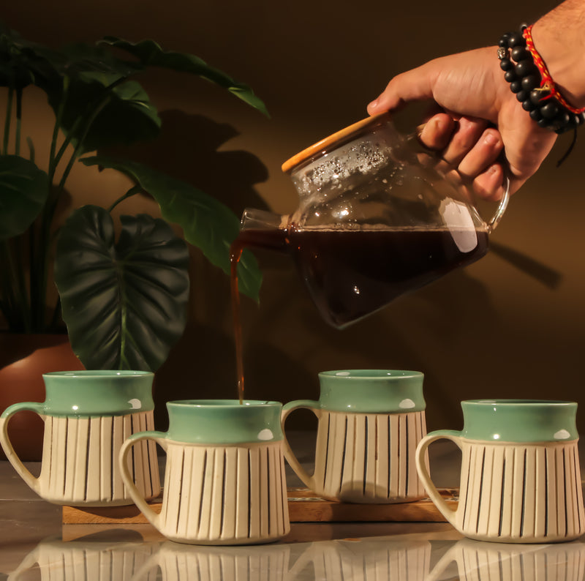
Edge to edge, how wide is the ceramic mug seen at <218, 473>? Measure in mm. Something like 96 mm.
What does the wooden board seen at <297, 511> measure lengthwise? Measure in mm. My estimate is 288 mm.
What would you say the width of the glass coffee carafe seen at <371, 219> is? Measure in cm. Roughly 12.9 cm.
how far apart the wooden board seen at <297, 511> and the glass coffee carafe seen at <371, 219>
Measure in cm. Best guess: 22.7 cm.
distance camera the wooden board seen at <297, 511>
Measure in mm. I'd estimate 926 mm.
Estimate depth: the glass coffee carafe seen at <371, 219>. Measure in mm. Roughly 863 mm.
